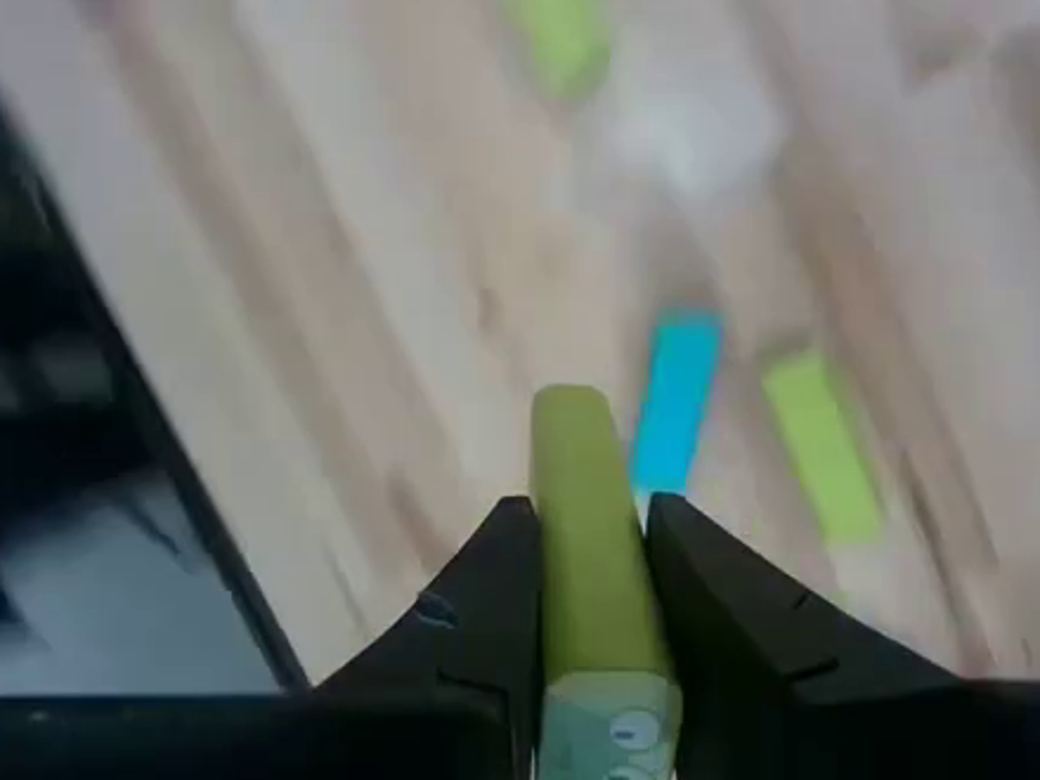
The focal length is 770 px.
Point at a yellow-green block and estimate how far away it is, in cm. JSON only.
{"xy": [814, 424], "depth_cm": 29.0}
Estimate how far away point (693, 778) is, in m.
0.081
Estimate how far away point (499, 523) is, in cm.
9.5
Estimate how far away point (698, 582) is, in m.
0.079
